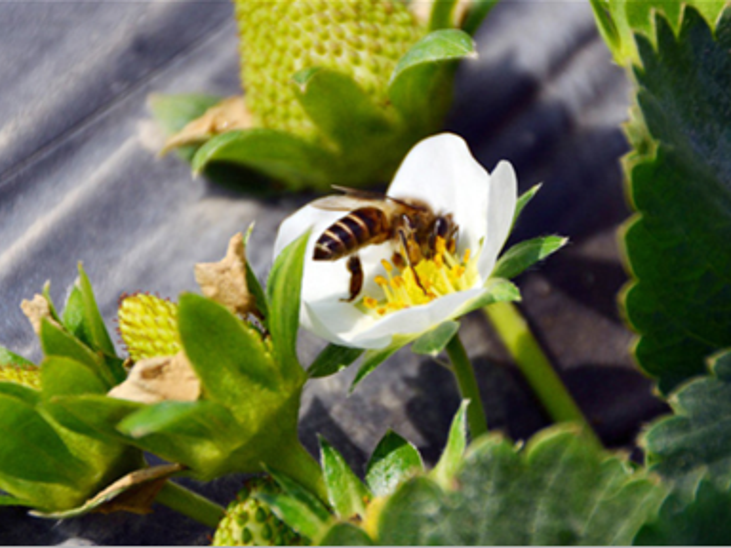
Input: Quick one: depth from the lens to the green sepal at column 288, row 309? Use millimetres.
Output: 155 millimetres
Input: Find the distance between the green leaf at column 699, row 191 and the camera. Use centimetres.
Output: 16.6 centimetres
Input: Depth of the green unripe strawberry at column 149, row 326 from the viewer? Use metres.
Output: 0.157 metres
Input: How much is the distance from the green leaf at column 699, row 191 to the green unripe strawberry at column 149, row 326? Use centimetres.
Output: 6.1 centimetres
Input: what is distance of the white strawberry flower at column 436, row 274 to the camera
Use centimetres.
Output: 17.6 centimetres
